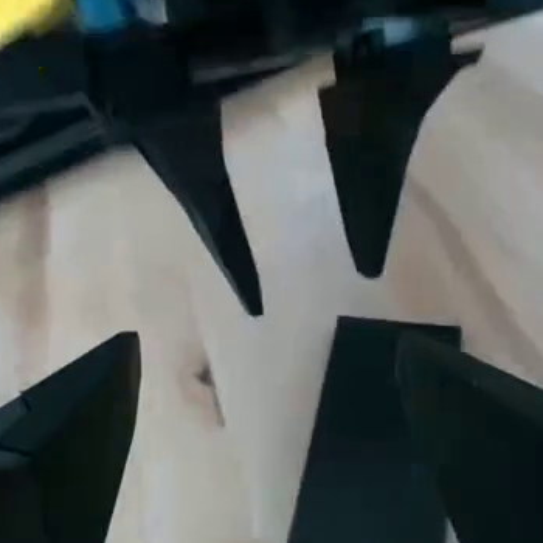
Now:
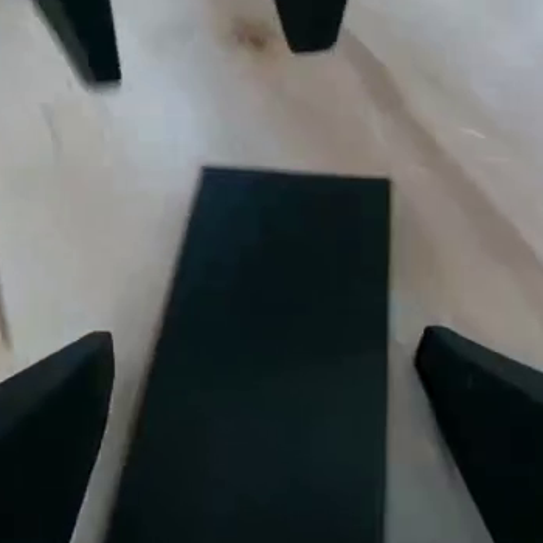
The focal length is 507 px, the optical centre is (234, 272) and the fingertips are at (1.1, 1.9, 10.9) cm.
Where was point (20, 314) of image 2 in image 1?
[235, 410]
